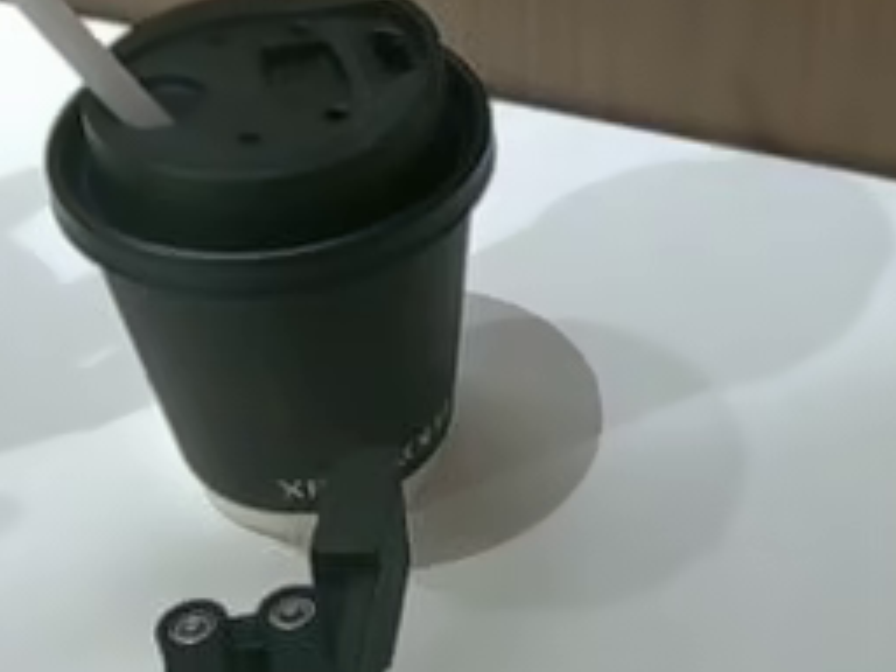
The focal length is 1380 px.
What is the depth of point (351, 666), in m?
0.148
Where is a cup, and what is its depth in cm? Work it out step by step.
Pixel: (292, 316)
Opposite edges: (127, 329), (490, 134)
Size in the image = sqrt((490 - 127)^2 + (329 - 134)^2) = 412 px
True size: about 8.1 cm
Depth = focal length * true size / size in the image = 1380 * 8.1 / 412 = 27.1 cm
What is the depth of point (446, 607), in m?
0.312
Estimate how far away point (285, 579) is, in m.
0.316
